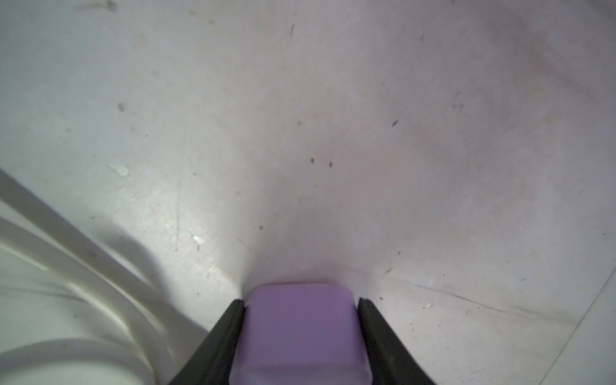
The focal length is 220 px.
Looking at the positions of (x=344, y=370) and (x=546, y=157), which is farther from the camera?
(x=546, y=157)

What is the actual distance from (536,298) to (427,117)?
6.00 inches

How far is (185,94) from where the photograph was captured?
6.5cm

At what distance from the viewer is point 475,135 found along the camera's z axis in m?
0.088

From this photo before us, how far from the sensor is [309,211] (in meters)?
0.088

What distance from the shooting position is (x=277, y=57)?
2.59 inches

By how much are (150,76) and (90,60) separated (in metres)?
0.014

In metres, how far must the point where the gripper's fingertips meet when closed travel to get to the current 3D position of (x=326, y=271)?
0.019

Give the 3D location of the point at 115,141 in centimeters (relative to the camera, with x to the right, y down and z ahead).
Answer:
(-5.7, -1.4, 6.6)

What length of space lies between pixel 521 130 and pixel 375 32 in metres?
0.077

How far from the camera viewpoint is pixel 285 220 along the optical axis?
0.087m

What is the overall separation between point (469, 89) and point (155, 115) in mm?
109

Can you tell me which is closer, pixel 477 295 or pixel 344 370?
pixel 344 370

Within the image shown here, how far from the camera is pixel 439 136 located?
8.6 centimetres

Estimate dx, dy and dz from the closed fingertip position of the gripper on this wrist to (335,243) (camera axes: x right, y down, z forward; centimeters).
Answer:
(1.4, -2.8, 0.1)

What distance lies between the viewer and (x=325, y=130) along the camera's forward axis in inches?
3.01

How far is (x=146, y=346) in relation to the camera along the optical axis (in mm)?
96

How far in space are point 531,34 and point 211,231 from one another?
0.135 m

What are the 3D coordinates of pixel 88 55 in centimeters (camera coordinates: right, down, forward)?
(-5.8, -3.4, 5.7)

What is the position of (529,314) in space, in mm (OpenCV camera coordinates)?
(155, 80, 148)

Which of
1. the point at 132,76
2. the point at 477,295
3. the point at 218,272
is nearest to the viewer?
the point at 132,76

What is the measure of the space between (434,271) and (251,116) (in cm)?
11.5

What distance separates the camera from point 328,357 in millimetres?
72

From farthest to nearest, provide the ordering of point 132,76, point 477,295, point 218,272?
point 477,295
point 218,272
point 132,76

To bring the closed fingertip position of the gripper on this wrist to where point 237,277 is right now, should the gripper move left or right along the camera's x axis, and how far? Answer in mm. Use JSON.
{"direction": "left", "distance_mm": 29}

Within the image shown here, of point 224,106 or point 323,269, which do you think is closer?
point 224,106

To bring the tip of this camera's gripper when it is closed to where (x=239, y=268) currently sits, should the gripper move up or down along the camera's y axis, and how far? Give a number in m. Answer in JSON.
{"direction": "up", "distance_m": 0.019}
